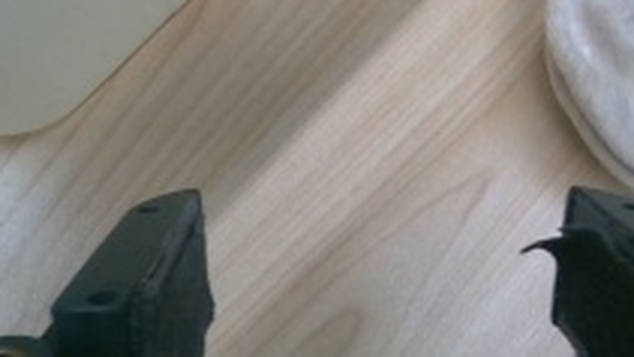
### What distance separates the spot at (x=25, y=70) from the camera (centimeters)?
13.3

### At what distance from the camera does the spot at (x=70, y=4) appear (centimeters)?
12.6

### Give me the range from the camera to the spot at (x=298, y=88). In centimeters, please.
17.2

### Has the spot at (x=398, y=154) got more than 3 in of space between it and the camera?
Yes

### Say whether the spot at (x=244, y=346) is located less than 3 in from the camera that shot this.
No

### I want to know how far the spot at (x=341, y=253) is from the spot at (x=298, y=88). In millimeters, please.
44

